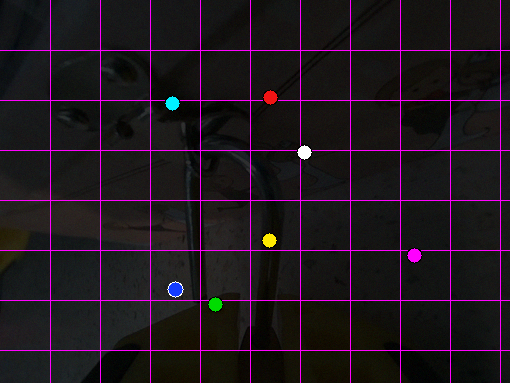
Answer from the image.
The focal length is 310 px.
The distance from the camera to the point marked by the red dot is 0.06 m.
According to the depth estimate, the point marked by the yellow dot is 0.07 m from the camera.
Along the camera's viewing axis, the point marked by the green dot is 0.08 m out.
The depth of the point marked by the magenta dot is 0.08 m.
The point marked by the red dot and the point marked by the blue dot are 0.11 m apart.
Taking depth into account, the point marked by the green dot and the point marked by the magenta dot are 0.05 m apart.
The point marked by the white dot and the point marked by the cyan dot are 0.04 m apart.
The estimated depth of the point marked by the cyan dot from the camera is 0.06 m.
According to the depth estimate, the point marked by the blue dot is 0.15 m from the camera.
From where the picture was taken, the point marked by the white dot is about 0.08 m away.
